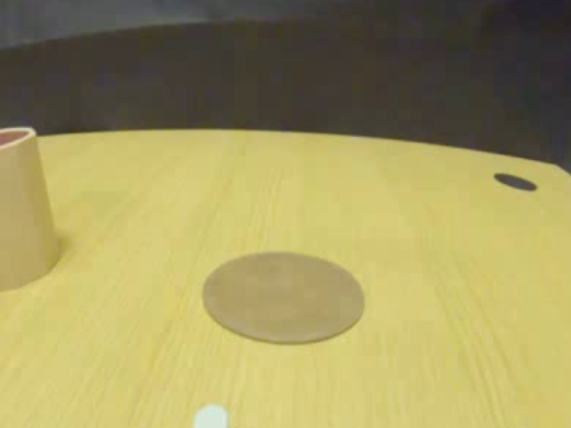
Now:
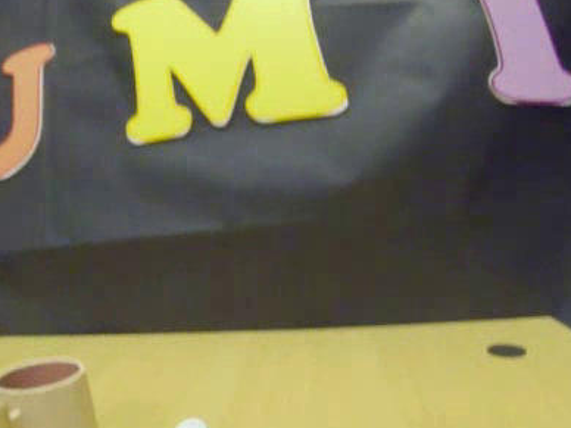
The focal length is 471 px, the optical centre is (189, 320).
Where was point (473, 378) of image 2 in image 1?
[483, 200]
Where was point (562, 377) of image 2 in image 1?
out of view
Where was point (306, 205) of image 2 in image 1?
[305, 9]
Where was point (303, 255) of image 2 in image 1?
[297, 59]
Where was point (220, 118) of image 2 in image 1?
out of view
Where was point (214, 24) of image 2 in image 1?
out of view
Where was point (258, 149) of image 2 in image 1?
out of view
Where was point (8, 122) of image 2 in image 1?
out of view
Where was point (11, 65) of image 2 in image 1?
out of view
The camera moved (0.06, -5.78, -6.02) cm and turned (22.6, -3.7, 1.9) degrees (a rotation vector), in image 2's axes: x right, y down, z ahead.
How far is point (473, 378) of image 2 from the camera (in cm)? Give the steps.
In image 1: (483, 200)
Lens distortion: too large to triangulate
Depth ≈ 45.6 cm
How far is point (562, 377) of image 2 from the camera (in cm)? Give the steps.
In image 1: out of view, so can't triangulate
Depth ≈ 40.8 cm
